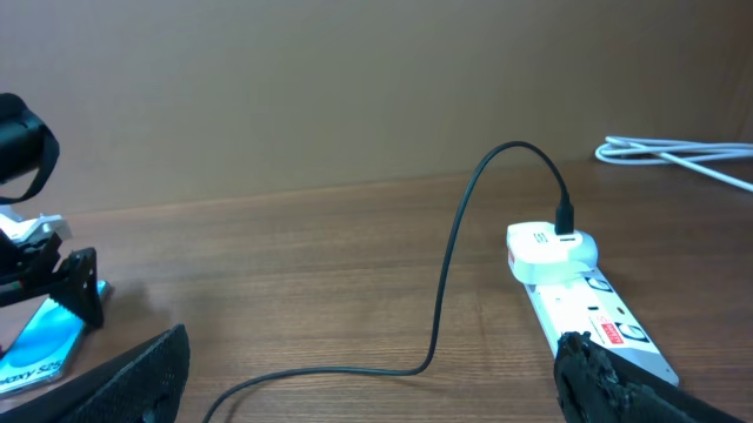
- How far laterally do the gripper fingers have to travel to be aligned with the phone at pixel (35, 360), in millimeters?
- Left: 317 mm.
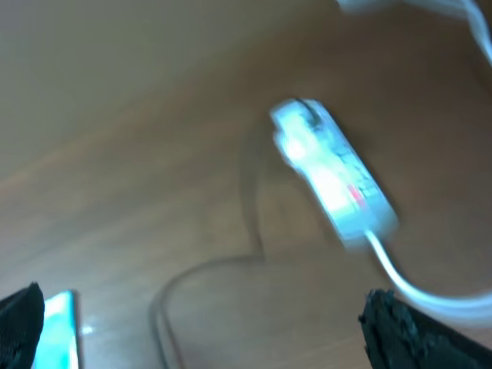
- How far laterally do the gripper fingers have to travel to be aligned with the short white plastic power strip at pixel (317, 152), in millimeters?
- Right: 135 mm.
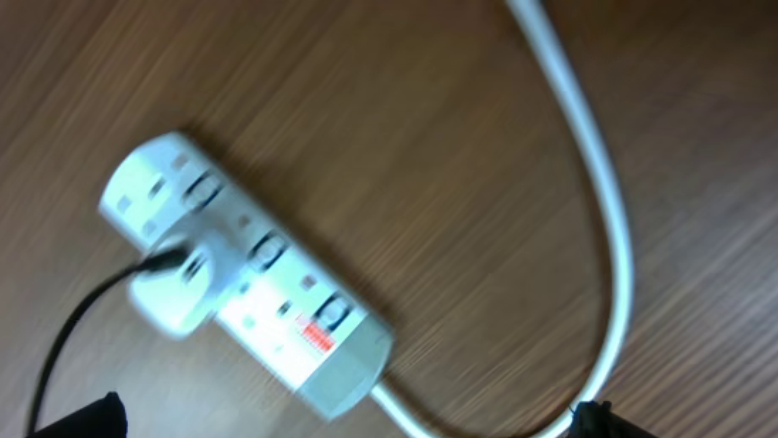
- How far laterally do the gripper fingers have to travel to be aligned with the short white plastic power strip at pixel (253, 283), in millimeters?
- Left: 59 mm.
